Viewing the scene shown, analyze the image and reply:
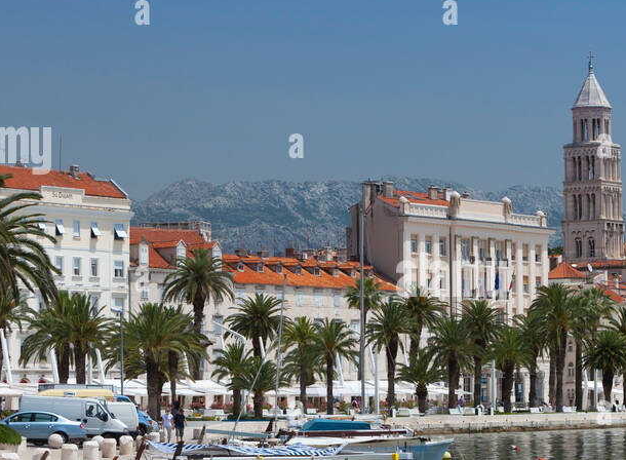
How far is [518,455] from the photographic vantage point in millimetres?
78558

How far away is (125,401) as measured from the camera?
72427 mm

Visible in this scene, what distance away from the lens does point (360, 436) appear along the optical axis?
5433 cm

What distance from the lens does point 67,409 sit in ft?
215

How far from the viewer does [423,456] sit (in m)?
57.2
